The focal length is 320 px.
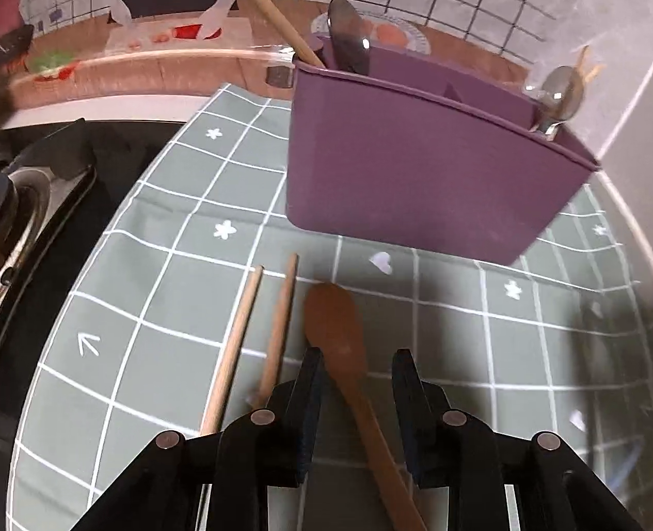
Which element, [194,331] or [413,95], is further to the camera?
[194,331]

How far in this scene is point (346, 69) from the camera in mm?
167

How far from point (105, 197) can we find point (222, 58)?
0.193 m

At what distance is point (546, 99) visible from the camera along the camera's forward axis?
0.541 feet

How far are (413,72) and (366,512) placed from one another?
25.2cm

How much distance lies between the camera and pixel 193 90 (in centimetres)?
30.1

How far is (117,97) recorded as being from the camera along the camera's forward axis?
0.982 ft

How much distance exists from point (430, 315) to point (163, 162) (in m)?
0.220

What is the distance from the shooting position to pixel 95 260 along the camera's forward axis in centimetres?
15.7

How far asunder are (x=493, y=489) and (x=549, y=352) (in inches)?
6.83

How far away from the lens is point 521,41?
213 mm

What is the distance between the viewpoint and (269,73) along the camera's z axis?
284 mm

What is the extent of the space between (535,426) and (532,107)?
0.727 feet

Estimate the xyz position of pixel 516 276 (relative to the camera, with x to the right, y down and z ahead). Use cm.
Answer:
(14.2, 0.7, 20.7)

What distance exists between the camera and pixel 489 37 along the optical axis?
0.727 feet

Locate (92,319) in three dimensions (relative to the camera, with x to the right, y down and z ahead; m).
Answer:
(-0.128, 0.028, 0.137)

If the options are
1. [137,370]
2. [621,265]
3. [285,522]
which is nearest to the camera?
[285,522]

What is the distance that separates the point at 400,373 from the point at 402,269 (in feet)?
0.343

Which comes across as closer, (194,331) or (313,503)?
(313,503)

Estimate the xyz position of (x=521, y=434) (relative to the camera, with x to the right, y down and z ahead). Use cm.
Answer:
(10.9, 9.7, 13.7)

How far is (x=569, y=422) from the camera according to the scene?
0.464 ft

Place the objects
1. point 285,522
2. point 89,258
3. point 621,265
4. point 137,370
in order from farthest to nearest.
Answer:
point 621,265
point 89,258
point 137,370
point 285,522
